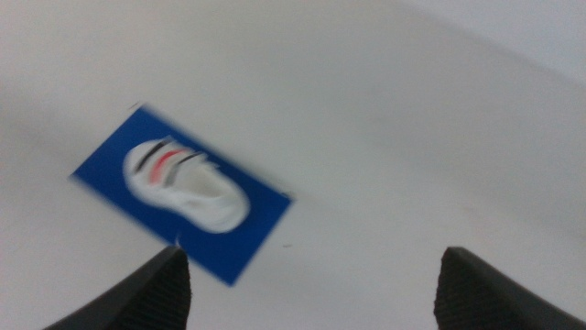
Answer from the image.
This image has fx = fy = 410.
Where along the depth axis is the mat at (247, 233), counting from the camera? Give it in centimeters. 38.3 centimeters
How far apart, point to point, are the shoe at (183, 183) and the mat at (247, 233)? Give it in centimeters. 7.5 centimeters
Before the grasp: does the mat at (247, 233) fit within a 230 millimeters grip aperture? Yep
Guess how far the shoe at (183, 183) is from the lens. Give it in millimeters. 357 millimeters
